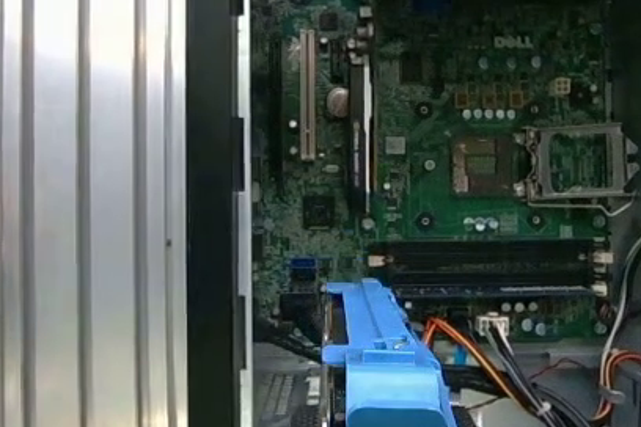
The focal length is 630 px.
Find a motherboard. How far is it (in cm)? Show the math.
Pixel: (439, 156)
Edges: (419, 317), (445, 14)
Apparent span = sqrt((445 - 419)^2 + (317 - 14)^2) = 304 px
Physical span: about 20.4 cm
Depth = focal length * physical span / apparent span = 630 * 20.4 / 304 = 42.3 cm
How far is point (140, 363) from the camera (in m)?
0.432
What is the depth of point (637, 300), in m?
0.425
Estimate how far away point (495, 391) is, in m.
0.367
